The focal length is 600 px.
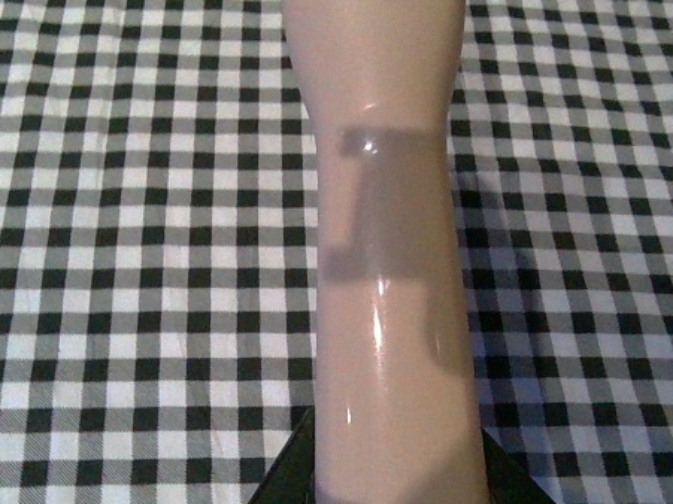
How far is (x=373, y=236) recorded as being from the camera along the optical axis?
0.293ft

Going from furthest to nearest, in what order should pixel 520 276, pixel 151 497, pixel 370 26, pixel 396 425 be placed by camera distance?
pixel 520 276, pixel 151 497, pixel 370 26, pixel 396 425

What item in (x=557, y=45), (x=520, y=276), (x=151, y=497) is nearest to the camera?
(x=151, y=497)

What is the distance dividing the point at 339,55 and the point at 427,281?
43 millimetres

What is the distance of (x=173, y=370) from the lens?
0.785ft

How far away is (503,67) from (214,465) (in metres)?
0.245

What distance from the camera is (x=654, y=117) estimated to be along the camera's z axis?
313 mm

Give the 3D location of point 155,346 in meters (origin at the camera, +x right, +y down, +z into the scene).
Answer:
(-0.075, 0.039, 0.244)

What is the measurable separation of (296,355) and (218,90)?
0.471ft

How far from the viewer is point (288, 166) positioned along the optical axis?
28.7 cm

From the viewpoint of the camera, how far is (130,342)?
0.800 ft

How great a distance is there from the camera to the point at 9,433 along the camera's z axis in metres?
0.225

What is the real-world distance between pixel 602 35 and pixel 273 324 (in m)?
0.245

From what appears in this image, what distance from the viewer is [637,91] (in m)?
0.321

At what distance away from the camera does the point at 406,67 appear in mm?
102

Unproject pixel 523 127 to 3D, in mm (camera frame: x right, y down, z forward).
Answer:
(94, -62, 304)

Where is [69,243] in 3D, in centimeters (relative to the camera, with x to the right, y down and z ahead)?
(-11.8, -0.3, 26.2)

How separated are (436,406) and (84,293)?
0.212m

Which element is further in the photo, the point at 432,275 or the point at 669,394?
the point at 669,394

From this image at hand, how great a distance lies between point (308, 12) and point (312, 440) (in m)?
0.075

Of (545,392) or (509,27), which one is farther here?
(509,27)

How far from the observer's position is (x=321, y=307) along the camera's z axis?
3.57 inches
